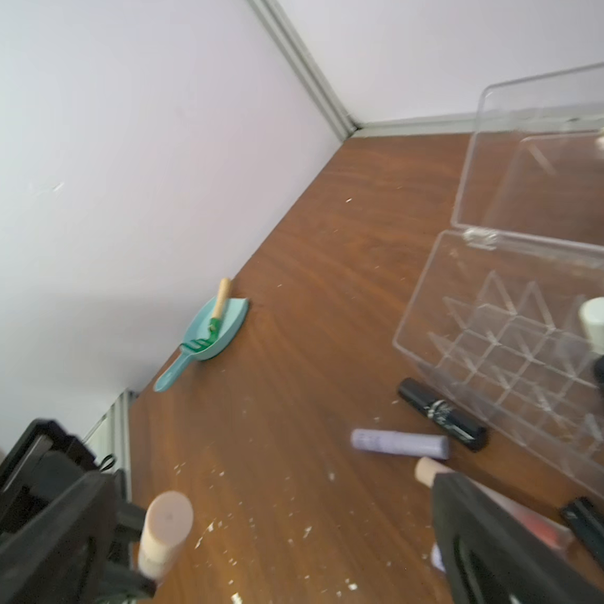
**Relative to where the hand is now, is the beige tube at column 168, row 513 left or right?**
left

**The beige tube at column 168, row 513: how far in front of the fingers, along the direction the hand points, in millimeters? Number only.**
28

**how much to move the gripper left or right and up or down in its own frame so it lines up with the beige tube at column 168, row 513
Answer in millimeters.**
left by 37 and down by 54

